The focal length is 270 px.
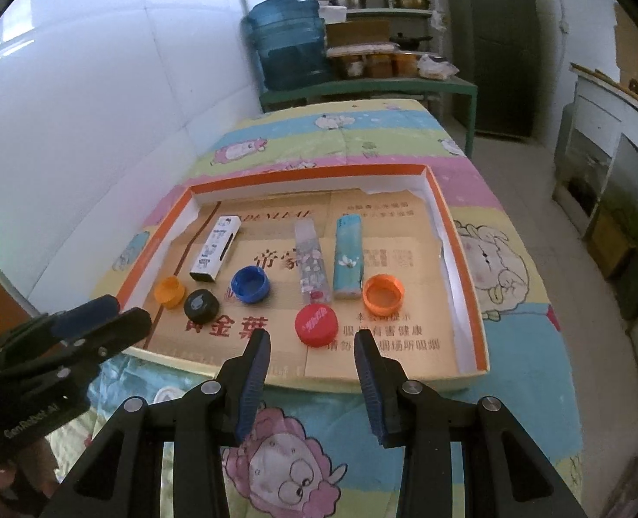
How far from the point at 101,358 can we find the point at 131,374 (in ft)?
0.353

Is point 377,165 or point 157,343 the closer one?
point 157,343

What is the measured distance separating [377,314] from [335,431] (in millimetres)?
85

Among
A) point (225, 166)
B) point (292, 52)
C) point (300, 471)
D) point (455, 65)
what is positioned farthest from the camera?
point (455, 65)

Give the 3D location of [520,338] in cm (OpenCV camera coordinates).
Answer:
(15.0, 5.7, 15.0)

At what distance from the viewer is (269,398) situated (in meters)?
0.155

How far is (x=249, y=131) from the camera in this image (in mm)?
555

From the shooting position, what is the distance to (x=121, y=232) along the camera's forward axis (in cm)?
32.0

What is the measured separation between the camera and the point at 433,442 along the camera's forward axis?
2.05 inches

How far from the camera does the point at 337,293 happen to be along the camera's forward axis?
195mm

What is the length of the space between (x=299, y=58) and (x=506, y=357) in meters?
1.042

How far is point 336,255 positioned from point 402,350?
0.090 m

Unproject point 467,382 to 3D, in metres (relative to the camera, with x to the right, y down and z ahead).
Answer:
(0.085, 0.069, 0.124)

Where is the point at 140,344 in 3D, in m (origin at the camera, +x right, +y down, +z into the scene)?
(-0.162, 0.077, 0.195)

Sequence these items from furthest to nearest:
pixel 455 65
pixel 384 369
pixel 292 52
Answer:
pixel 455 65 → pixel 292 52 → pixel 384 369

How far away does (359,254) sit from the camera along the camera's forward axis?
21.1 centimetres

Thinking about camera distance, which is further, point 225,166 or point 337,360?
point 225,166

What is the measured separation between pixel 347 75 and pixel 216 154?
65.4 cm

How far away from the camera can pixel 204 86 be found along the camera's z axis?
0.513 meters

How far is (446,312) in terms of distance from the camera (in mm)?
178

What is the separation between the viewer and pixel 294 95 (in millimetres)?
835

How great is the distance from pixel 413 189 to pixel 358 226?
98 millimetres

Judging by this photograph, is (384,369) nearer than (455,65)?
Yes
